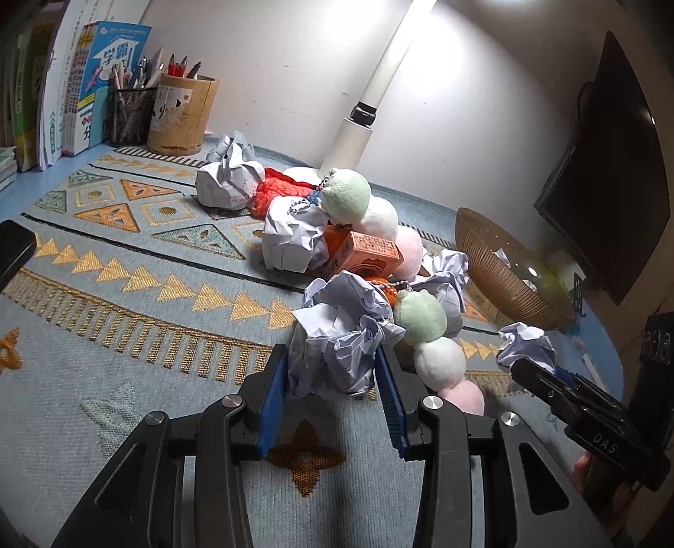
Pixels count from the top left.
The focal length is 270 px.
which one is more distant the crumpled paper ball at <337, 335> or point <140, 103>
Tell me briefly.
Probably point <140, 103>.
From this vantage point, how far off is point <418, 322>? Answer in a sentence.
I'd estimate 16.8 centimeters.
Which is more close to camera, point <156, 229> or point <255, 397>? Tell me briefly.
Point <255, 397>, it seems.
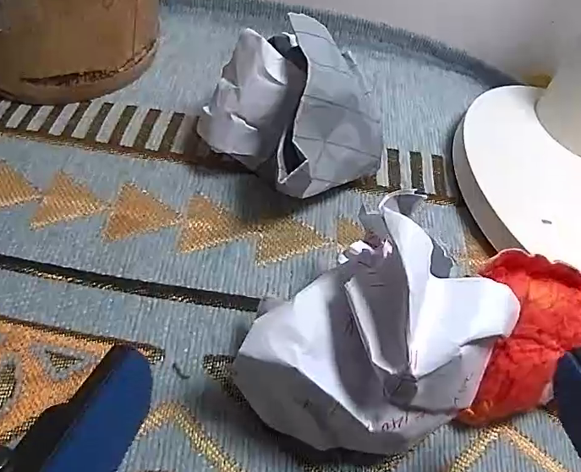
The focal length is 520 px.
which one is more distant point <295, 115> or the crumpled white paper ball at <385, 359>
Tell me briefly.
Probably point <295, 115>.
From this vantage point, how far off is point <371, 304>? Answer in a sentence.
I'd estimate 10.8 centimeters.
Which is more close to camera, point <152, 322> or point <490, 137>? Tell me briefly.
Point <152, 322>, it seems.
